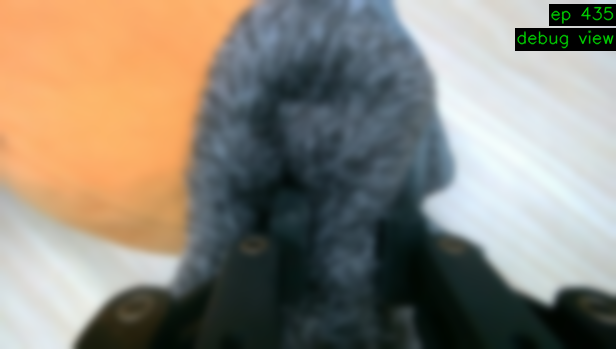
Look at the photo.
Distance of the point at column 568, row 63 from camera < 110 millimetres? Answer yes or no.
No
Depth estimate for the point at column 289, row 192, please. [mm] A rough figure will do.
87 millimetres
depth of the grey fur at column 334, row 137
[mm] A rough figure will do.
79 millimetres
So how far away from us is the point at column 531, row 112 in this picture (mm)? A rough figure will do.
179 millimetres
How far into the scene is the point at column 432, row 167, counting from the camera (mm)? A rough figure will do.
112 millimetres
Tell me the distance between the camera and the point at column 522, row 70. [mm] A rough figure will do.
185 millimetres
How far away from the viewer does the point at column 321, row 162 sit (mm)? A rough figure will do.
81 millimetres
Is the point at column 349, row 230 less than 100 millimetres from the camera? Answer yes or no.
Yes
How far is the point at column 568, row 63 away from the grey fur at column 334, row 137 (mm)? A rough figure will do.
191 millimetres
